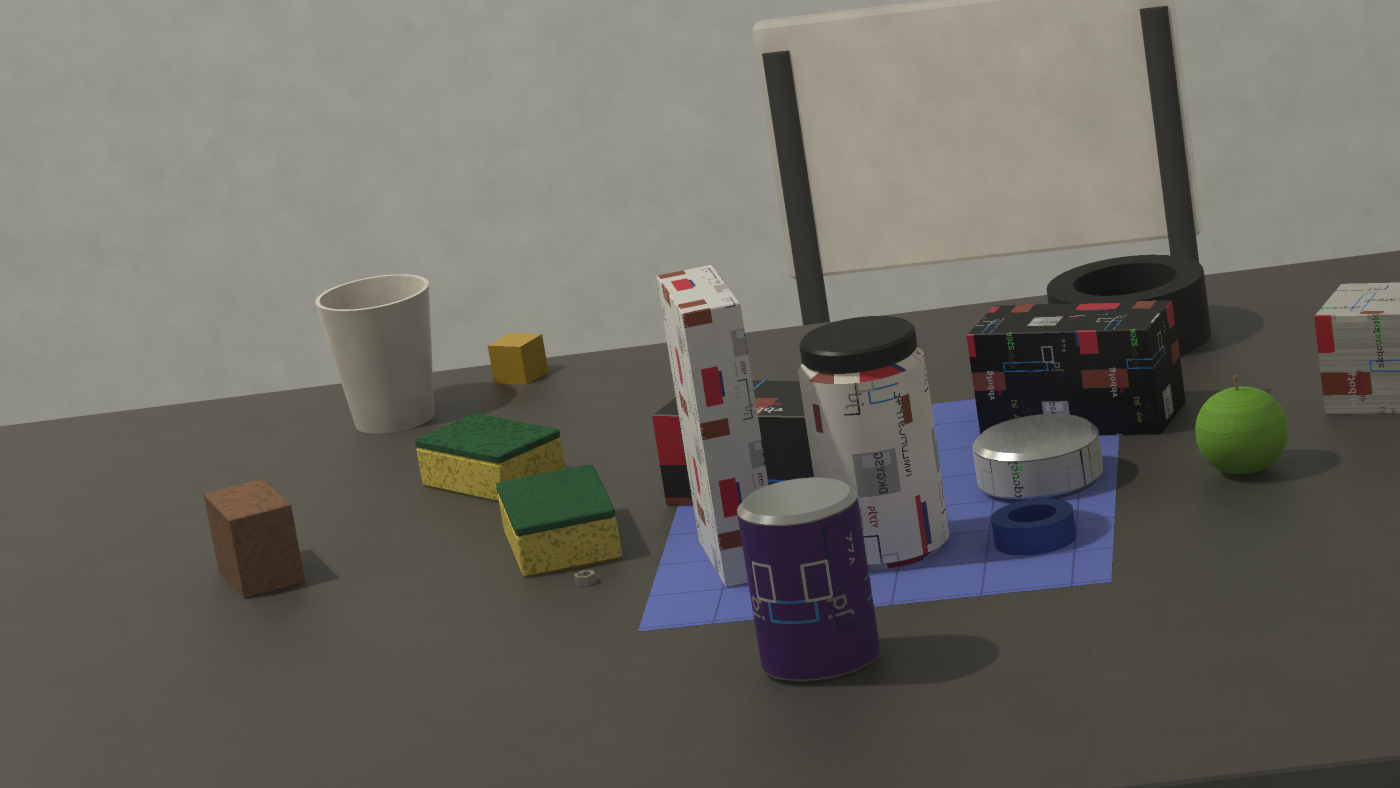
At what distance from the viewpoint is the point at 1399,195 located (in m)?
5.71

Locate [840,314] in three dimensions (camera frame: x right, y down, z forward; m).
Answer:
(0.180, -0.102, 5.851)

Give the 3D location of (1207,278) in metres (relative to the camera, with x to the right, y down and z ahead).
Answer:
(0.384, -0.087, 3.451)

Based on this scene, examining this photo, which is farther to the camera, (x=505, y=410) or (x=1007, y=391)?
(x=505, y=410)

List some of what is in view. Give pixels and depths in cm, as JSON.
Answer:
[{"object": "can", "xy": [1038, 457], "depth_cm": 302.0}, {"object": "cup", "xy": [382, 349], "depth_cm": 336.5}]

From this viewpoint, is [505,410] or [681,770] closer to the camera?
[681,770]

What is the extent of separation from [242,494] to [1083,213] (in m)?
1.65

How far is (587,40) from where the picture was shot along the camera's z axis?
5.78 metres

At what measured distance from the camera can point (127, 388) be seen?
19.698 feet

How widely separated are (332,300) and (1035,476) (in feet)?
2.12

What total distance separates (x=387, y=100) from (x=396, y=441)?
2.50 m

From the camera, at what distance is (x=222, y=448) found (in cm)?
341.9

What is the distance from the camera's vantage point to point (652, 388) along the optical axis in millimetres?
3400

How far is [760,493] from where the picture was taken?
9.172ft

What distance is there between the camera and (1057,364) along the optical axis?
3.13 metres

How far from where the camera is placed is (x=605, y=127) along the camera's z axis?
580.9cm

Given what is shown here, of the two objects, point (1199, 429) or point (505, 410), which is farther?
point (505, 410)

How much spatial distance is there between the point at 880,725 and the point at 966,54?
76.13 inches
